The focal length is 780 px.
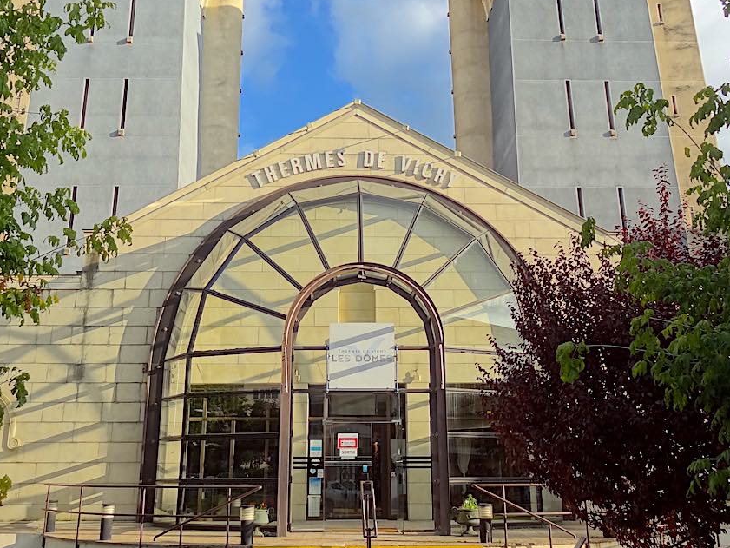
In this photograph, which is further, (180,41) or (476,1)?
(476,1)

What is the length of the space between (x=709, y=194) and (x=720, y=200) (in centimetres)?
19

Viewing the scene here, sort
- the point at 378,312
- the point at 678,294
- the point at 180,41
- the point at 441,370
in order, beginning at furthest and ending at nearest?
the point at 180,41 → the point at 378,312 → the point at 441,370 → the point at 678,294

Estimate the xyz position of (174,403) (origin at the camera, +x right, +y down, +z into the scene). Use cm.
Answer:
(-414, 279, 1705)

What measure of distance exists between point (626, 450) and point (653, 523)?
1.21 m

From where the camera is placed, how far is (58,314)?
18179mm

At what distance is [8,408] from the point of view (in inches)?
712

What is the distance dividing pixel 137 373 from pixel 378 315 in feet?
18.5

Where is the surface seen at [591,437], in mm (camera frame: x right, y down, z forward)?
(2396, 1720, 8387)

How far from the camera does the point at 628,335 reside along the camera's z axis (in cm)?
903

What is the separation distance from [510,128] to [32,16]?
2389cm

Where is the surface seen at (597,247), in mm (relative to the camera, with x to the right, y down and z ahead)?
(5565, -631, 18711)

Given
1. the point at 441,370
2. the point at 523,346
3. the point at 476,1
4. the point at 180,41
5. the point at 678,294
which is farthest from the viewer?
the point at 476,1

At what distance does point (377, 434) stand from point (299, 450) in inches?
68.6

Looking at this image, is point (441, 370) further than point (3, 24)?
Yes

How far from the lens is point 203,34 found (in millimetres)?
33942

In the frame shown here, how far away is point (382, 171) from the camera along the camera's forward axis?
750 inches

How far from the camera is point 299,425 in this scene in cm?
1726

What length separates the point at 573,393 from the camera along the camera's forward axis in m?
8.70

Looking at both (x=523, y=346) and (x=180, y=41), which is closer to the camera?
(x=523, y=346)

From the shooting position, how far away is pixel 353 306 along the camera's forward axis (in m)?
18.2

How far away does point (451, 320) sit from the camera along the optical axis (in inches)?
669

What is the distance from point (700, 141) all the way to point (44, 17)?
90.5ft
